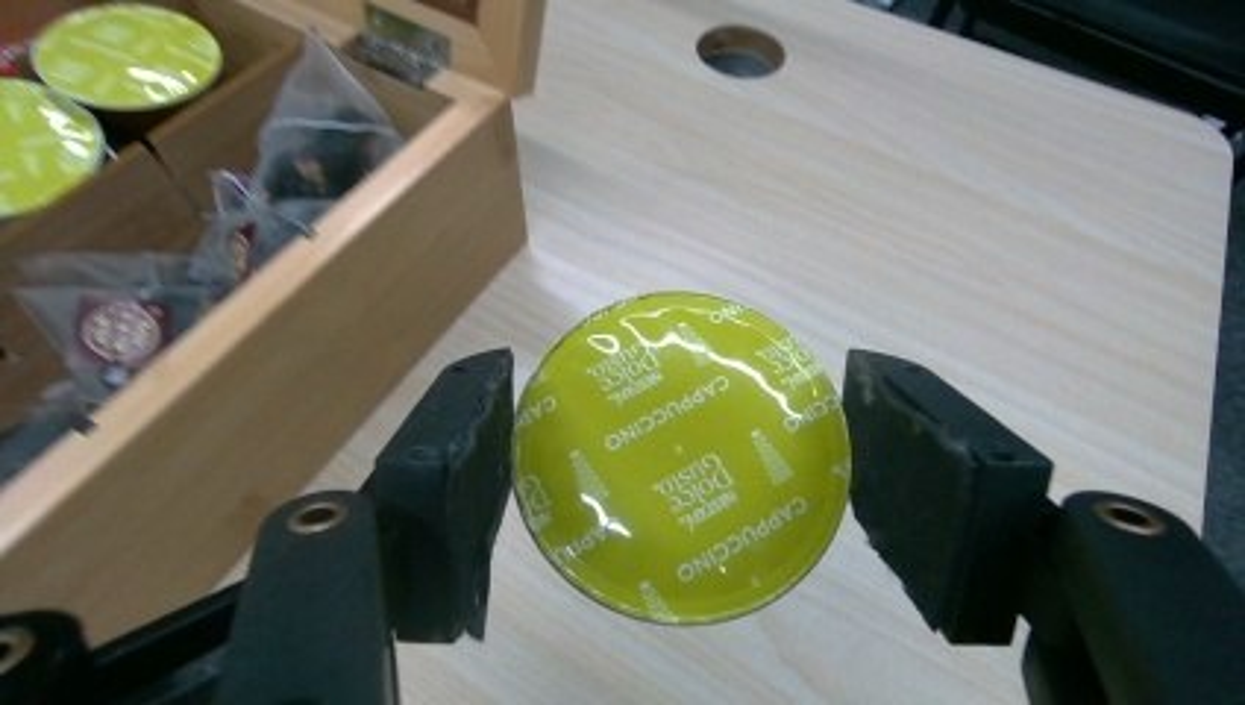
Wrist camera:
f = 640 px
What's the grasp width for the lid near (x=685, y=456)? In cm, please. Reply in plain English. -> It's about 4.4 cm across.
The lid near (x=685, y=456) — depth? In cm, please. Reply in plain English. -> I'd say 8.3 cm.
